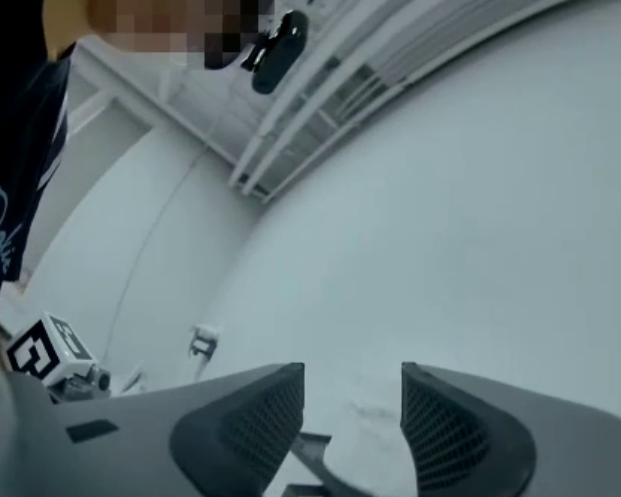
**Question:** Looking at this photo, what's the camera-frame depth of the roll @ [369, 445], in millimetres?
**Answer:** 154

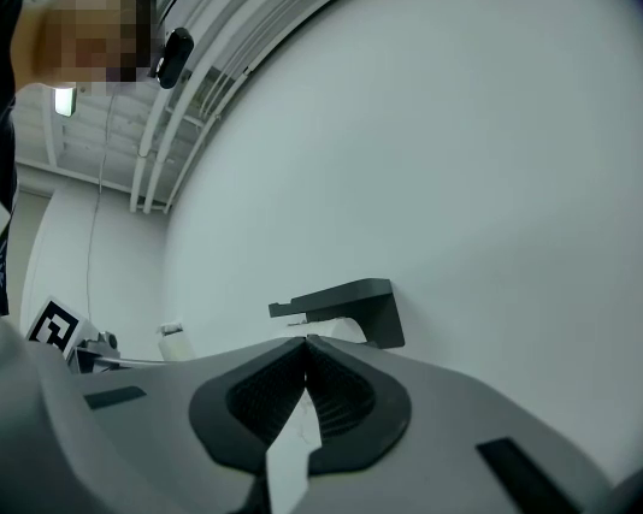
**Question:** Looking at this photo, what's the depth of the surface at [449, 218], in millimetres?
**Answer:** 224

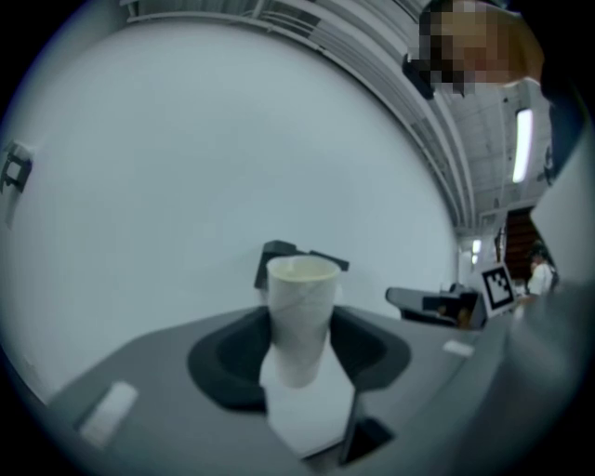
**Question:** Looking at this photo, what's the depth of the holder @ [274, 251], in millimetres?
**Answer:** 220

